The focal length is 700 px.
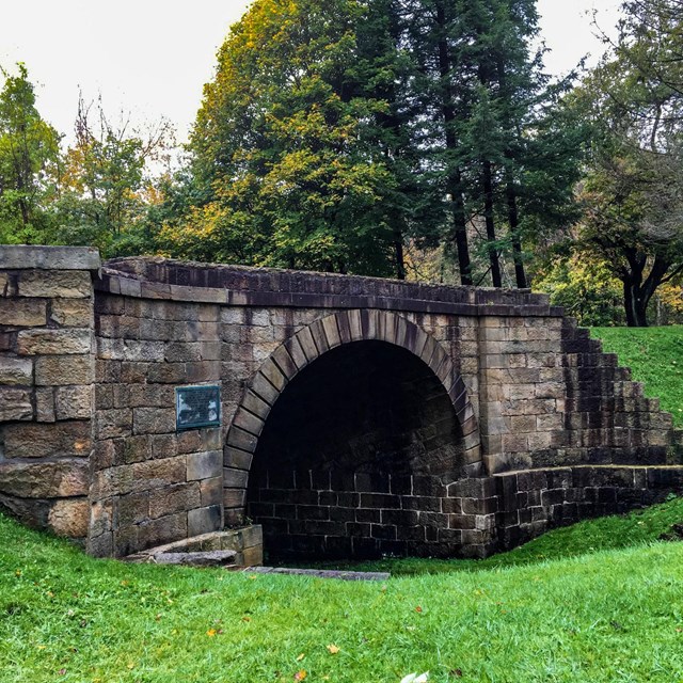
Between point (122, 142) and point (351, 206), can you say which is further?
point (122, 142)

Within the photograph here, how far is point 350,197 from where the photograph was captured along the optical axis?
16250mm

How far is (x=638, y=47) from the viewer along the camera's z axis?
15953 millimetres

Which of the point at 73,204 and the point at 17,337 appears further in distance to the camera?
the point at 73,204

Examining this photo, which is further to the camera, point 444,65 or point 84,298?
point 444,65

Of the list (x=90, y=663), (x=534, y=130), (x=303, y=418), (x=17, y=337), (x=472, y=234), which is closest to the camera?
(x=90, y=663)

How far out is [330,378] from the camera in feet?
37.7

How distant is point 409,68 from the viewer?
17578 mm

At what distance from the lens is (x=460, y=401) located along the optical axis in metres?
11.1

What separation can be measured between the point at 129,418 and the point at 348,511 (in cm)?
634

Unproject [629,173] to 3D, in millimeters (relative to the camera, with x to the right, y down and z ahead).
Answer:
(7823, -4572, 19031)

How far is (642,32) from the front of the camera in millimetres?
15570

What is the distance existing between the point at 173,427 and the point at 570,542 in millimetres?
6631

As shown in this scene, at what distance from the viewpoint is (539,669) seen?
382cm

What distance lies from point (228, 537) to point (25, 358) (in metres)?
3.03

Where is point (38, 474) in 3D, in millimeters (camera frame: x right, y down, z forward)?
(-2466, 1083, 5703)

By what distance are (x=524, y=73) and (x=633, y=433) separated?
1028cm

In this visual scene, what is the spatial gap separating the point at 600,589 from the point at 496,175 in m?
14.2

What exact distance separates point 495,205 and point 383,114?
12.5ft

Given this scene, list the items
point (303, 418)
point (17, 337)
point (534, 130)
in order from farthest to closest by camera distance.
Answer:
point (534, 130) > point (303, 418) > point (17, 337)

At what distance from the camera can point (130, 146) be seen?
20.0 meters

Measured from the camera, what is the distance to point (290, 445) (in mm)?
12516

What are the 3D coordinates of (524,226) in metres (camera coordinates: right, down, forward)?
(4.66, -2.92, 17.80)
